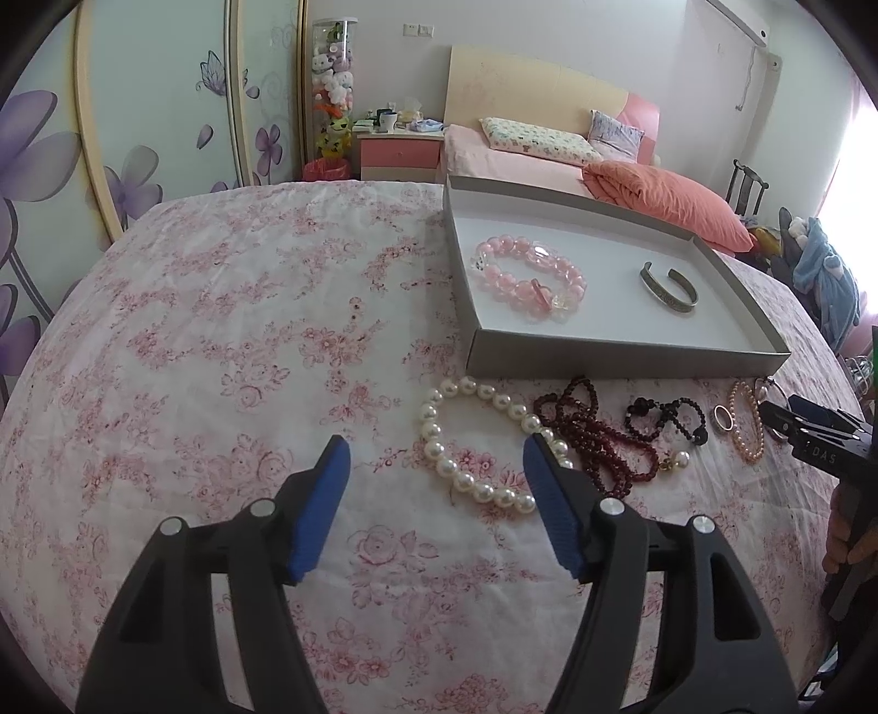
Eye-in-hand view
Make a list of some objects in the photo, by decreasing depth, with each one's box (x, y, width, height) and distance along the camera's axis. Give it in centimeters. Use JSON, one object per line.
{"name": "pink nightstand", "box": [357, 129, 87, 53], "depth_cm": 160.5}
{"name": "red trash bin", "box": [303, 158, 48, 24], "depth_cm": 160.0}
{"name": "white floral pillow", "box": [480, 118, 122, 48], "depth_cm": 144.1}
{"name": "pink pillow", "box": [582, 161, 171, 93], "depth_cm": 92.0}
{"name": "silver ring", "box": [640, 261, 59, 52], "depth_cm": 24.4}
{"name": "gray shallow box", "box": [444, 176, 346, 202], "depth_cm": 21.7}
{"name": "pink pearl bracelet", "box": [471, 235, 115, 82], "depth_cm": 21.5}
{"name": "black bead bracelet", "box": [624, 397, 84, 49], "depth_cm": 16.7}
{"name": "dark red bead necklace", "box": [533, 376, 127, 123], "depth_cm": 16.0}
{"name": "white pearl necklace", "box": [418, 376, 155, 138], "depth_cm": 13.3}

